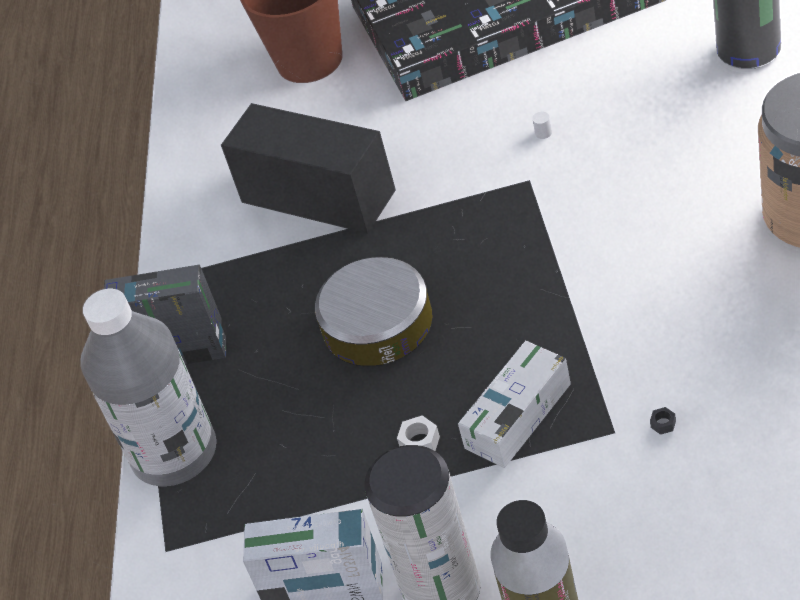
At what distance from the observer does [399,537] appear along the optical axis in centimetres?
111.5

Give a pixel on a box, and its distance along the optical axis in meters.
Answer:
[314, 558], 1.171 meters

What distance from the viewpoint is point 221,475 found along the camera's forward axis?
1306 millimetres

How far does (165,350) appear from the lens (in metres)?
1.235

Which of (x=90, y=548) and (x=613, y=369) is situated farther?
(x=90, y=548)

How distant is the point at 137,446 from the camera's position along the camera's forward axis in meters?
1.275

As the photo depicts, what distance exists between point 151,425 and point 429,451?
0.236 meters

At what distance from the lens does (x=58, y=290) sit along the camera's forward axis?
273.6cm

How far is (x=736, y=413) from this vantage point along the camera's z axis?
1257 mm

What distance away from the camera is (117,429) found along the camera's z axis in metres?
1.268

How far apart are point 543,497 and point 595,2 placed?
1.597ft

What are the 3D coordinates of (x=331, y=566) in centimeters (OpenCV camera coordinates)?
(-4.5, 17.4, 117.9)

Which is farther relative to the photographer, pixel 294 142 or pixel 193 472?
pixel 294 142

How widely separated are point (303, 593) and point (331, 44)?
1.780 ft

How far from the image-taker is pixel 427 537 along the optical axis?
3.655ft

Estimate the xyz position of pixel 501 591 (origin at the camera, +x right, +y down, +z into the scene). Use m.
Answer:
(0.064, 0.183, 1.134)

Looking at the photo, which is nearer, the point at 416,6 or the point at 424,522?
the point at 424,522

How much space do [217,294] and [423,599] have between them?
1.190 ft
